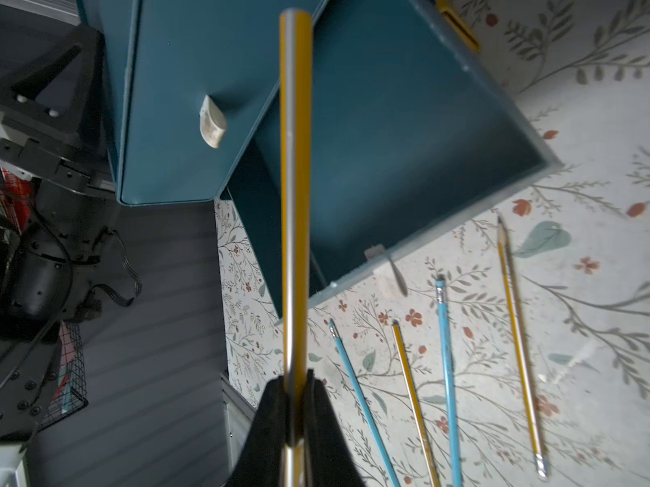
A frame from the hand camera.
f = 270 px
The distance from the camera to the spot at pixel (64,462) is 46.3 cm.
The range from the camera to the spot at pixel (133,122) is 13.4 cm.
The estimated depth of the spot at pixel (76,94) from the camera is 17.0 cm.
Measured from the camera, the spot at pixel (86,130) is 17.4 cm away.
